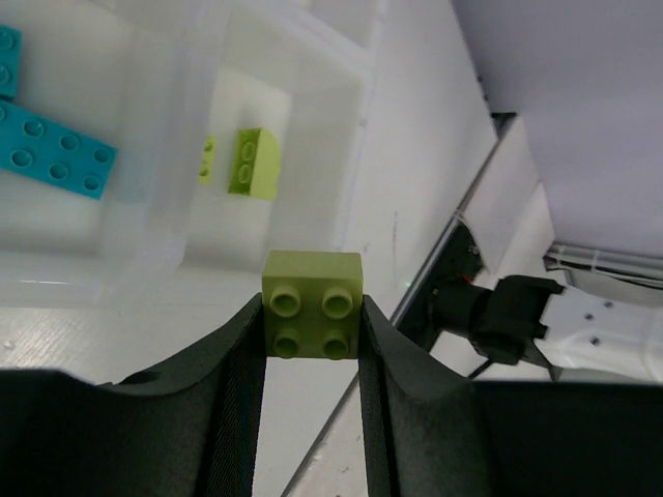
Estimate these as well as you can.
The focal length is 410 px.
Does a leftward nudge carry the flat cyan bricks at [57, 161] toward the centre or away from the centre of the image? -> away from the centre
If I push the flat cyan bricks at [57, 161] from its right side, will it move away from the centre or toward the centre of the photo? -> away from the centre
To bring the camera into contact with one of the square lime-green four-stud brick at [313, 305] or the loose lime-green bricks at [254, 163], which needs less travel? -> the square lime-green four-stud brick
In a Cartesian frame with y pointing up over the image, would subtracting the y of the loose lime-green bricks at [254, 163] from the y of the square lime-green four-stud brick at [313, 305] give a positive or negative number? -> negative
Which of the square lime-green four-stud brick at [313, 305] or the loose lime-green bricks at [254, 163] leaves more empty space between itself and the top of the image? -> the square lime-green four-stud brick
